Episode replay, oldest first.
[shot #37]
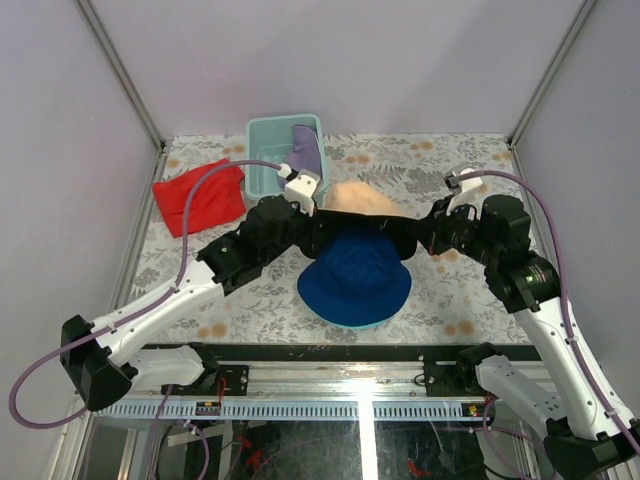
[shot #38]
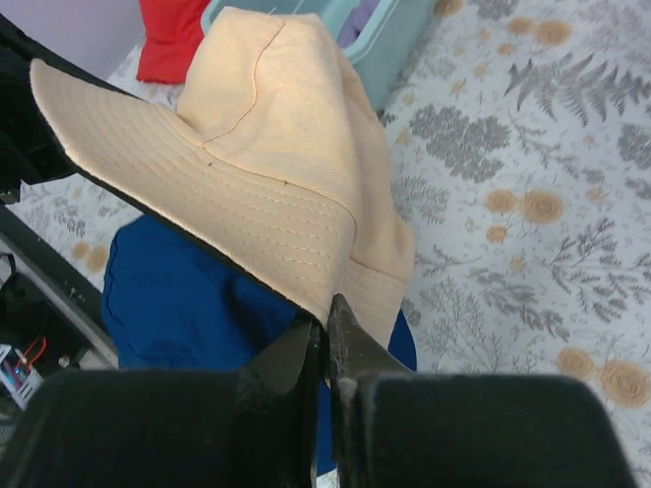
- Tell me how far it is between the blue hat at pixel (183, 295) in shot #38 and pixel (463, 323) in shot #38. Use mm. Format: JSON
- {"value_mm": 290}
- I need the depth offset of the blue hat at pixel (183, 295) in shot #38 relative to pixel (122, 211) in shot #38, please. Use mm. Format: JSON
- {"value_mm": -369}
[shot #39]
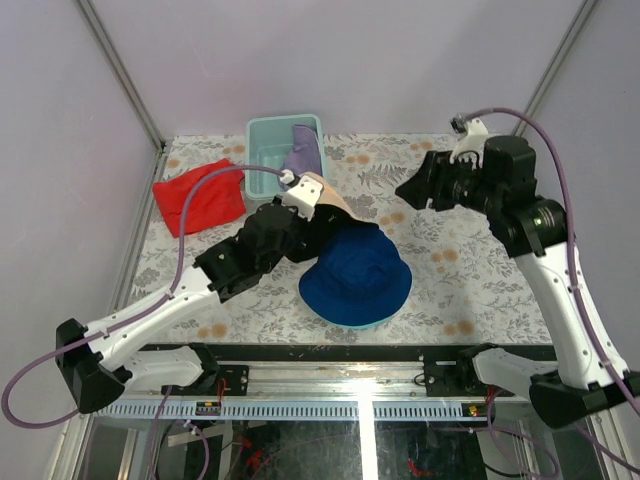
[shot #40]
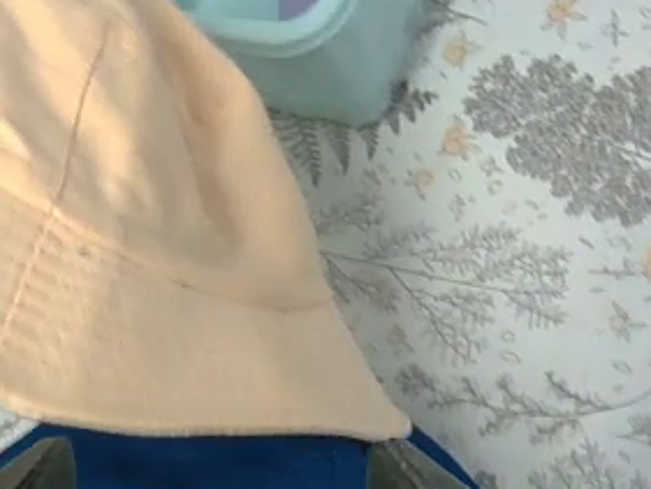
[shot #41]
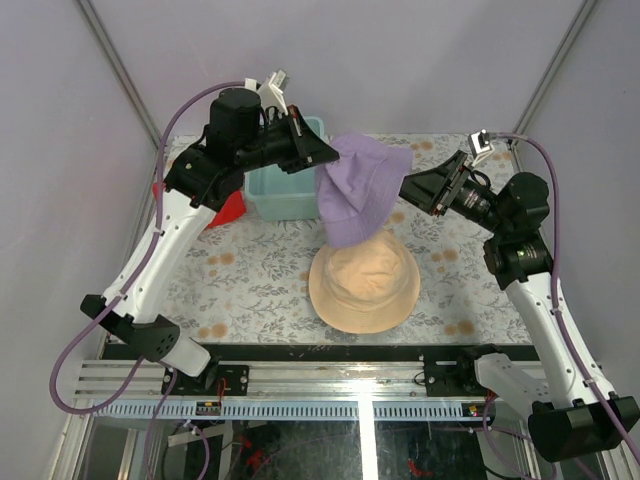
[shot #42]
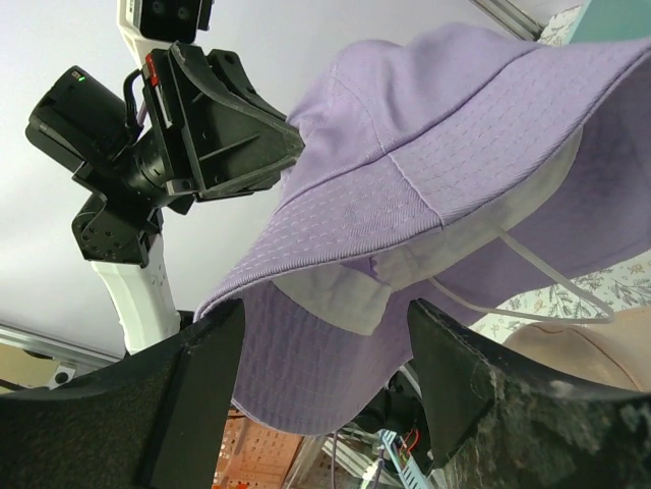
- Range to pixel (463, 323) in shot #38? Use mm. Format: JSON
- {"value_mm": 404}
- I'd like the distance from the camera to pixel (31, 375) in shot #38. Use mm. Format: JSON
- {"value_mm": 527}
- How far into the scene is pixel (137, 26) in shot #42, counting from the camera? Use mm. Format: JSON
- {"value_mm": 272}
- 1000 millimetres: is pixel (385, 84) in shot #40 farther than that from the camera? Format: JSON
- {"value": false}
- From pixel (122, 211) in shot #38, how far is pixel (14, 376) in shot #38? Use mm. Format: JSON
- {"value_mm": 266}
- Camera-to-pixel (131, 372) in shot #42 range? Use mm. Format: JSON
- {"value_mm": 76}
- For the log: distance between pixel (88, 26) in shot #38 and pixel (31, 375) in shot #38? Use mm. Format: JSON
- {"value_mm": 589}
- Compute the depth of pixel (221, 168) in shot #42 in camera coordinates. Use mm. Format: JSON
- {"value_mm": 266}
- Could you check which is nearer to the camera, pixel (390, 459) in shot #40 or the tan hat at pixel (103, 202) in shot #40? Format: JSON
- {"value": "pixel (390, 459) in shot #40"}
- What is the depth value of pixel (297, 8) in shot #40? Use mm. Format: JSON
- {"value_mm": 582}
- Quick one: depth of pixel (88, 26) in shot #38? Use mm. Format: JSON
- {"value_mm": 694}
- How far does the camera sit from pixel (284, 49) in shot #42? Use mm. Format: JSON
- {"value_mm": 769}
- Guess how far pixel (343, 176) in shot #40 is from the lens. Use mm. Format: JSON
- {"value_mm": 564}
